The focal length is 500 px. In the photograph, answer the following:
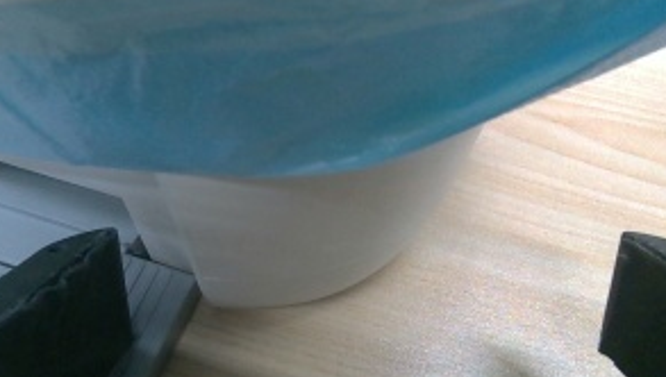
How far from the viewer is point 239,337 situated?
107 mm

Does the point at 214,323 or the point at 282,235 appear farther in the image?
the point at 214,323

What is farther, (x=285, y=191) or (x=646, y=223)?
(x=646, y=223)

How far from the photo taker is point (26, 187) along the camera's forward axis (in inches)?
3.91

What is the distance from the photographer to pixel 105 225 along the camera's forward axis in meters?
0.097

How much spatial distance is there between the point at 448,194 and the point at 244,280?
2.60 inches

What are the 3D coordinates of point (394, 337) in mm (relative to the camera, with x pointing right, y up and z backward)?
(14, -34, -111)

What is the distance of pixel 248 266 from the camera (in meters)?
0.091

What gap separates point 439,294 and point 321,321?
3.0 cm

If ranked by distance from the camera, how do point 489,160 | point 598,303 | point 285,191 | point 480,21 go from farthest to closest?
point 489,160 → point 598,303 → point 285,191 → point 480,21

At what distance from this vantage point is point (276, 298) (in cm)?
10.5

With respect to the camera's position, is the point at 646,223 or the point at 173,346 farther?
the point at 646,223

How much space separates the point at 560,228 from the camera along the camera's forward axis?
0.134m

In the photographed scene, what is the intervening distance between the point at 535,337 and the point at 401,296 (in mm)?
32

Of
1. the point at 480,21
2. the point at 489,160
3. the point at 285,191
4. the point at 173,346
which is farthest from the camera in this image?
the point at 489,160

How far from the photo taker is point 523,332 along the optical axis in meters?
0.115

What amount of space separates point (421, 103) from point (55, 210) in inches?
3.20

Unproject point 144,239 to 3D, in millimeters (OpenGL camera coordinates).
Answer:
(-34, -9, -88)

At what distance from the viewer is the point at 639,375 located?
0.257 feet

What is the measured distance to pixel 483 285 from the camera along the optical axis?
0.121m

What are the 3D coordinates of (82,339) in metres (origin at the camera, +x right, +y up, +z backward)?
(-0.036, -0.022, -0.070)

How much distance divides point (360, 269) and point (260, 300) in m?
0.023

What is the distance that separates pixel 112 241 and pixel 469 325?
0.262ft
